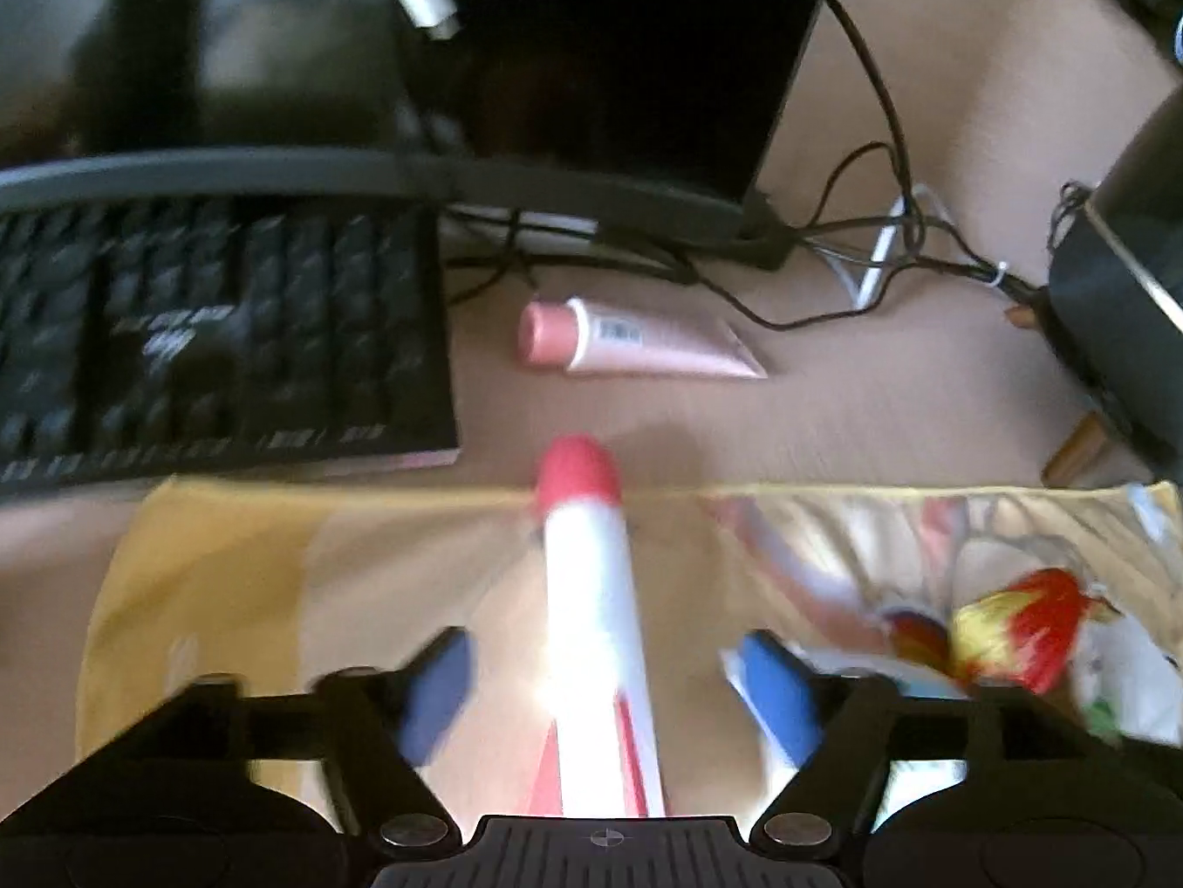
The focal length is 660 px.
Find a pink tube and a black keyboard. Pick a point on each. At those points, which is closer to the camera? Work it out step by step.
Pink tube: at (631, 339), depth ≈ 28.7 cm
Black keyboard: at (160, 352), depth ≈ 20.0 cm
Comparison: 20.0 < 28.7
Closer to the camera: black keyboard
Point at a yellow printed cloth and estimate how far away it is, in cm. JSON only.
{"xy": [238, 588], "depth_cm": 19.2}
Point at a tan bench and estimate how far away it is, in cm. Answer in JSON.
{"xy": [910, 422], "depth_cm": 34.7}
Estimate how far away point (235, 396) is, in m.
0.21
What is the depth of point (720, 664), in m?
0.23
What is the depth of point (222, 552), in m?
0.19
